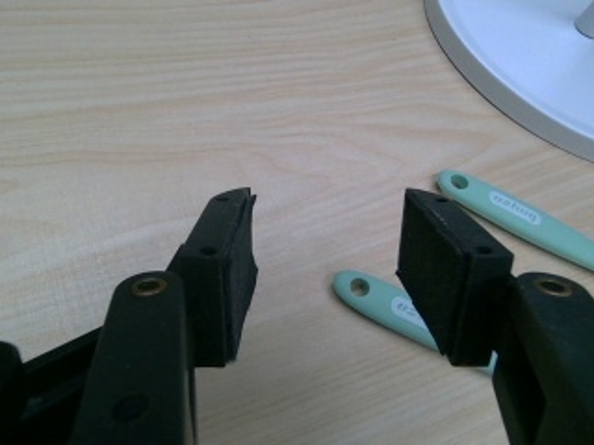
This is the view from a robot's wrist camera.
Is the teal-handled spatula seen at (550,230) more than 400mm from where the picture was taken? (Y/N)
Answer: N
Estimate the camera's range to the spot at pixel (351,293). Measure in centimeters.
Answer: ~14.3cm
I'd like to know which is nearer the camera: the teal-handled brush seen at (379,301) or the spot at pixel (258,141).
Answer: the teal-handled brush seen at (379,301)
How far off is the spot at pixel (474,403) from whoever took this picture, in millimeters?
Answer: ~138mm
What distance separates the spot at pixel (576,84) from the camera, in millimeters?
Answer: ~222mm
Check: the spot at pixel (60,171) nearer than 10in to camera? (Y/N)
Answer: Y
